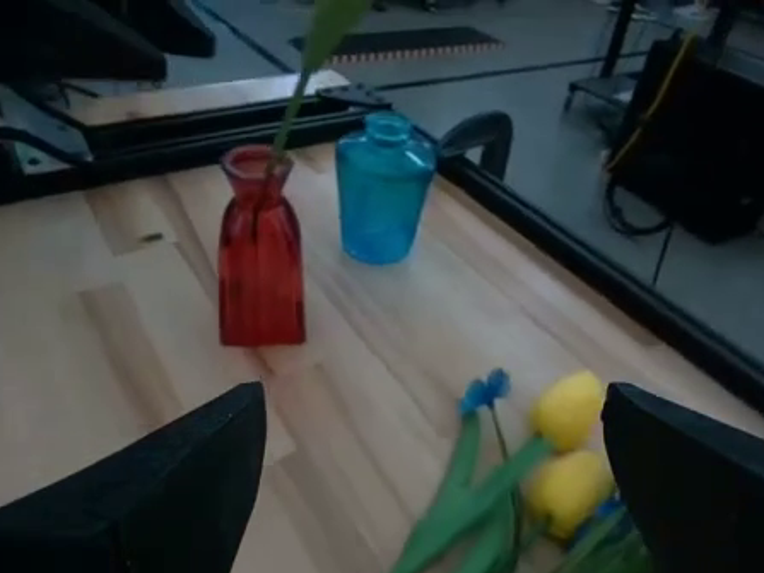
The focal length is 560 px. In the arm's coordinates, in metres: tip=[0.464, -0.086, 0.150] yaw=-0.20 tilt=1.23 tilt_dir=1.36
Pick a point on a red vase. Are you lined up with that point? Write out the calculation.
Red vase: at (260, 248)
Where the gripper would land if lowered straight down: below the picture
Offset right in the picture: about -0.077 m
Offset up in the picture: about 0.182 m
Picture right, in the arm's axes = (cos(yaw), sin(yaw)) = (cos(-0.20), sin(-0.20)) = (0.980, -0.199)
Picture up, in the arm's axes = (-sin(yaw), cos(yaw)) = (0.199, 0.980)
Move = offset right * picture right + offset up * picture up = -0.077 * (0.980, -0.199) + 0.182 * (0.199, 0.980) = (-0.039, 0.194) m
New position = tip + move = (0.464, -0.086) + (-0.039, 0.194) = (0.425, 0.108) m
Distance to move = sqrt((-0.039)^2 + 0.194^2) = 0.198 m
Lined up (within 0.02 m)? 0.198 >= 0.02, so no
